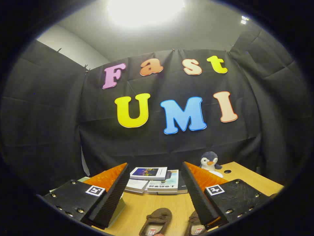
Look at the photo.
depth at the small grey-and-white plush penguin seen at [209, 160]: 497mm
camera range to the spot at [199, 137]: 790mm
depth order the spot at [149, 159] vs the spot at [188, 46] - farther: the spot at [188, 46]
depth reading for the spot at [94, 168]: 857mm
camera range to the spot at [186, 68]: 886mm
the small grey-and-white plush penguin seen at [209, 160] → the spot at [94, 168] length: 1048mm
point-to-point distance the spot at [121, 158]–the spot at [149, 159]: 245mm
